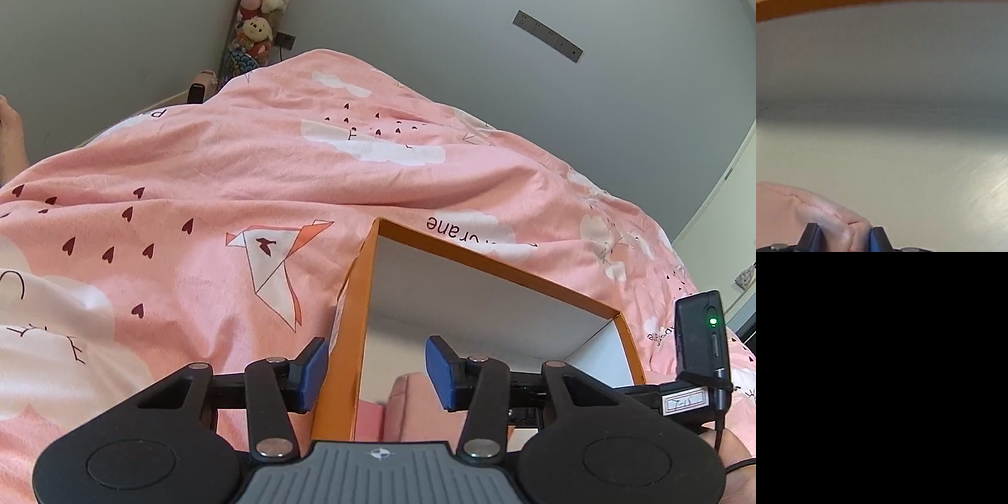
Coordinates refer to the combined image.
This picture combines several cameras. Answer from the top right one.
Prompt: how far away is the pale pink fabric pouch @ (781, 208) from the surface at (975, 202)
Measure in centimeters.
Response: 11.7

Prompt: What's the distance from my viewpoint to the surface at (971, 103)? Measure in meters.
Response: 0.216

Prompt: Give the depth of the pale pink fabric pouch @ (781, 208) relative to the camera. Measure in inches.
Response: 6.1

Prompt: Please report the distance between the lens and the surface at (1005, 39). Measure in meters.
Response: 0.155

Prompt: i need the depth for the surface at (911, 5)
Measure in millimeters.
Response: 151

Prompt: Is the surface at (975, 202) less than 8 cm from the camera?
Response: nope

